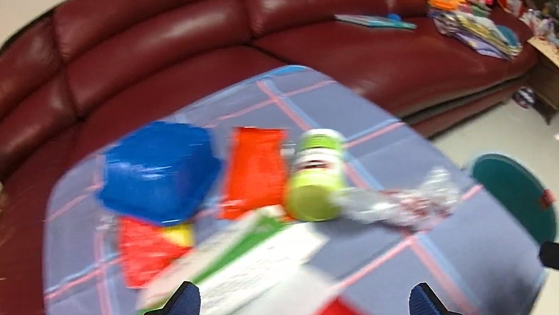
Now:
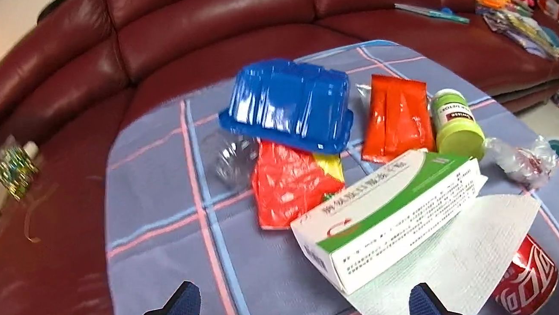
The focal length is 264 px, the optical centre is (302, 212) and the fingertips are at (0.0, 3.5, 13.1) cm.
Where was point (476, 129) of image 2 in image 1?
[324, 181]
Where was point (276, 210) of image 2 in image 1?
[134, 275]
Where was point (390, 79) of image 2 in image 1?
[247, 130]
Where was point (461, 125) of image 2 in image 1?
[304, 180]
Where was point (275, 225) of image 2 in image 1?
[135, 286]
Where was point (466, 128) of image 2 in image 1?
[309, 183]
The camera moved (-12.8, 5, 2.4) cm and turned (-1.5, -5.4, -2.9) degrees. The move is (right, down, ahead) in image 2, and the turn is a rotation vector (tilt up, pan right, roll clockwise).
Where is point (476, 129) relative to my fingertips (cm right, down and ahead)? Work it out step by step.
Same point in image 1: (324, 181)
Lens distortion: too large to triangulate
Depth ~ 20.7 cm
Right of the camera ~ 16.9 cm
Down from the camera ~ -8.1 cm
Offset = (right, down, depth) - fingertips = (16.9, -8.1, 20.7) - (0.0, 3.5, 13.1) = (16.9, -11.6, 7.6) cm
Between the fingers? no
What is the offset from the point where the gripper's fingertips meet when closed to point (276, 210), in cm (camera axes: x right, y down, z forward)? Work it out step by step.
Same point in image 1: (134, 275)
Lens distortion: too large to triangulate
Depth ~ 21.2 cm
Right of the camera = (x - centre x) * depth / focal length = (276 - 302) * 21.2 / 264 = -2.1 cm
Down from the camera = (y - centre y) * depth / focal length = (210 - 212) * 21.2 / 264 = -0.2 cm
Offset = (right, down, depth) - fingertips = (-2.1, -0.2, 21.2) - (0.0, 3.5, 13.1) = (-2.1, -3.7, 8.1) cm
Between the fingers? no
